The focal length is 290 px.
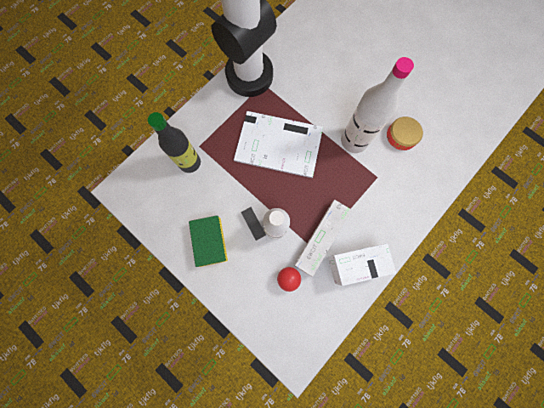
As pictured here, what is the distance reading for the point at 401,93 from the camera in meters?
0.812

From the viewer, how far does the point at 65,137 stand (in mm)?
1684

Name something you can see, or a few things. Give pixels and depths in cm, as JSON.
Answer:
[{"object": "box", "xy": [361, 264], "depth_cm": 63.8}, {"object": "book", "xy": [279, 144], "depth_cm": 76.8}, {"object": "block", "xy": [253, 223], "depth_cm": 71.6}, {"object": "bottle", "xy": [174, 144], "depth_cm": 61.0}]

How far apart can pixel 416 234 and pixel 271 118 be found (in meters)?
0.481

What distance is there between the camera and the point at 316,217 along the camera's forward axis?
738 millimetres

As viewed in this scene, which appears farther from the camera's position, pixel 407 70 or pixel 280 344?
pixel 280 344

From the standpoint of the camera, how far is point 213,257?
68.2cm

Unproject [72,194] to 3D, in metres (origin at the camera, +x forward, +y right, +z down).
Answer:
(1.613, -1.113, -0.055)

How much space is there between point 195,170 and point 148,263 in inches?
38.76

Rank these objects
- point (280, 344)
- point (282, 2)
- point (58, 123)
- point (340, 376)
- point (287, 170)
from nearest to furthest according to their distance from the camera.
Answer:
point (280, 344) < point (287, 170) < point (340, 376) < point (58, 123) < point (282, 2)

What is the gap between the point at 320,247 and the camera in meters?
0.686

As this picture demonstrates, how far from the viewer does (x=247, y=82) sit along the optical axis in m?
0.778

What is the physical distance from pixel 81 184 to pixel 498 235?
2.322 meters

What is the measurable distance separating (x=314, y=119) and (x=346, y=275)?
0.425m

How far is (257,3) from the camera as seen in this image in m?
0.574

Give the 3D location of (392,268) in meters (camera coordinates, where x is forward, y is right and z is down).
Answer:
(0.636, 0.265, 0.141)

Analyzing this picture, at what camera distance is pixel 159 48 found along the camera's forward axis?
5.932 ft

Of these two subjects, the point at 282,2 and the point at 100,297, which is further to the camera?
the point at 282,2
